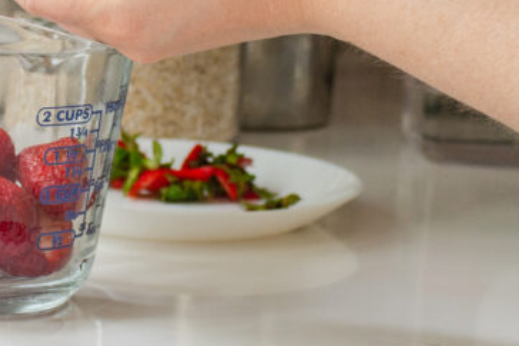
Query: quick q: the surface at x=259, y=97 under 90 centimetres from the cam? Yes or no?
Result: No.
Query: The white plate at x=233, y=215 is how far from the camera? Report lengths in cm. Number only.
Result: 99.5
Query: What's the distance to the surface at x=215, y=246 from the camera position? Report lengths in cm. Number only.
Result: 101.1
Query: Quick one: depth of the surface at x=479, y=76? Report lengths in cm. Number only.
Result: 77.4
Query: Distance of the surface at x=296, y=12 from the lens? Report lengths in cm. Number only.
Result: 82.9
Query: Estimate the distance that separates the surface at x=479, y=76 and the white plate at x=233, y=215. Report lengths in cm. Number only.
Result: 24.0
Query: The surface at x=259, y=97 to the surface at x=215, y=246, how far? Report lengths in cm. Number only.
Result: 26.8
